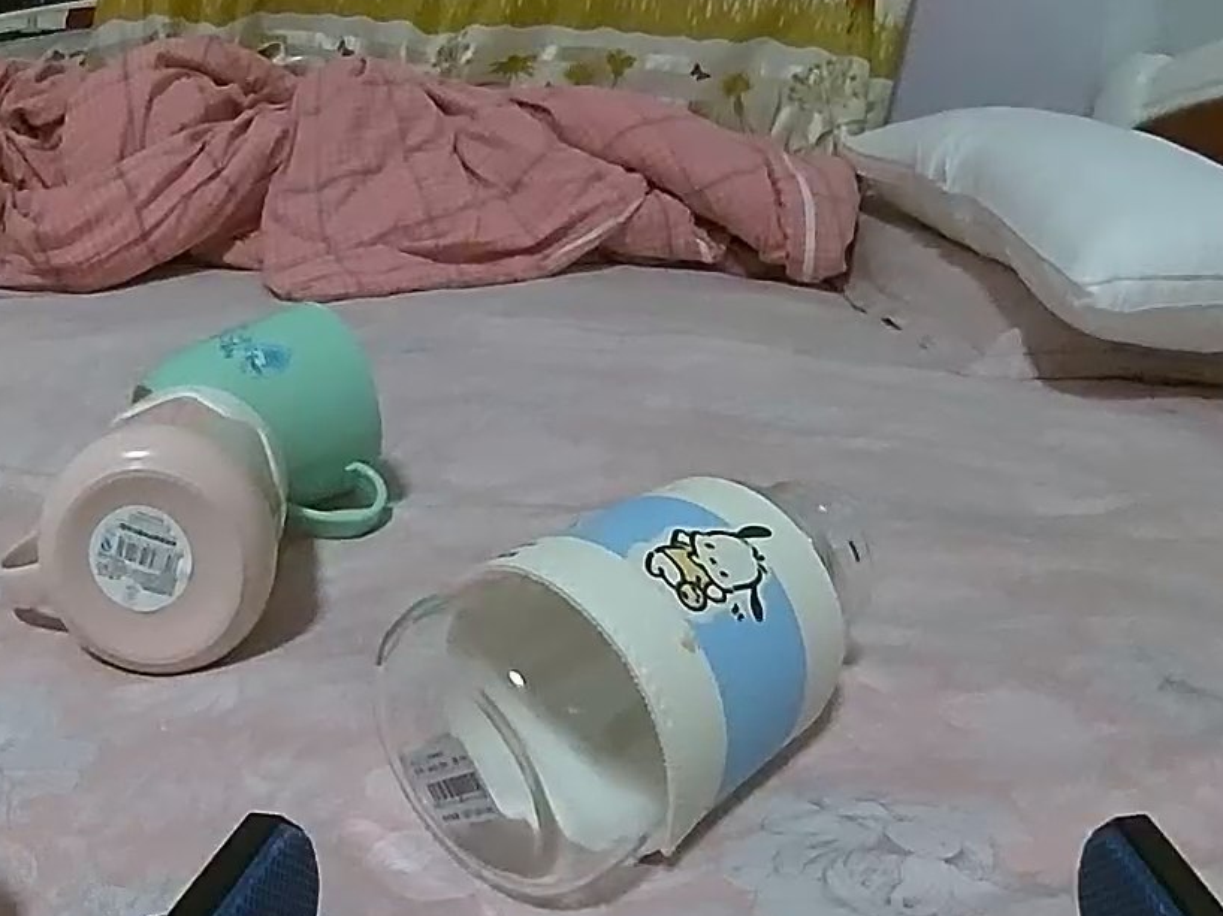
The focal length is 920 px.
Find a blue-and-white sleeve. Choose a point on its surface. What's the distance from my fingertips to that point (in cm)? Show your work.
Where the fingertips would meet: at (709, 810), depth: about 12.9 cm
Blue-and-white sleeve: at (642, 653), depth: about 18.9 cm
Ahead = object depth - fingertip depth = 18.9 - 12.9 = 6.0 cm
Right of the fingertips: about -1.3 cm
Down from the fingertips: about -1.7 cm
Straight-line distance = sqrt(ahead^2 + right^2 + down^2) = sqrt(6.0^2 + (-1.3)^2 + (-1.7)^2) = 6.4 cm
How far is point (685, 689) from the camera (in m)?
0.193
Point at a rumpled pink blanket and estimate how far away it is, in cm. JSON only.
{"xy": [283, 175], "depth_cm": 88.3}
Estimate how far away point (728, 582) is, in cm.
21.4
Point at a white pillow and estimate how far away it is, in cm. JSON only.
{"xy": [1120, 227], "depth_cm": 67.4}
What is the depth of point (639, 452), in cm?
48.7
